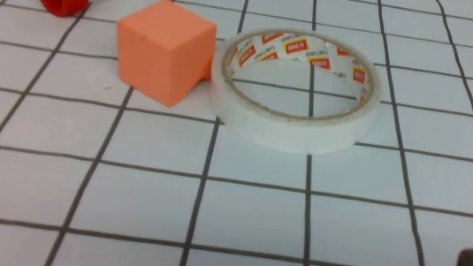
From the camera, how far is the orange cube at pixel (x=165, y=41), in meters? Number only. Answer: 0.256
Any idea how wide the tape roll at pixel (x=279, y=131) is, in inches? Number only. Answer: 3.5
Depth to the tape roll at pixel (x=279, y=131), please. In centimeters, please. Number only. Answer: 25.5
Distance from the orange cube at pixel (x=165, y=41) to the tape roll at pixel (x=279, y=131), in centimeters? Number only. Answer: 7.0
